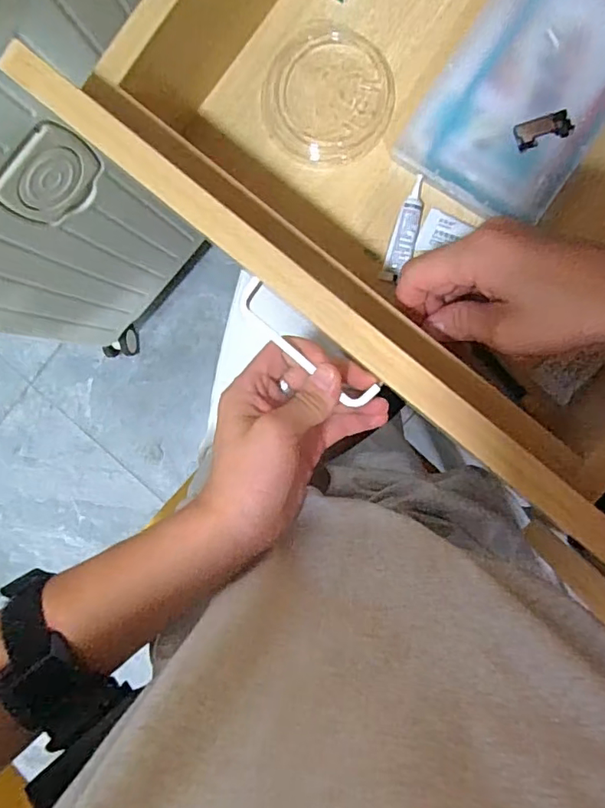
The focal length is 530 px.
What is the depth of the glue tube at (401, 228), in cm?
35.6
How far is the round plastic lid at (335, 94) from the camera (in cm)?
36.4
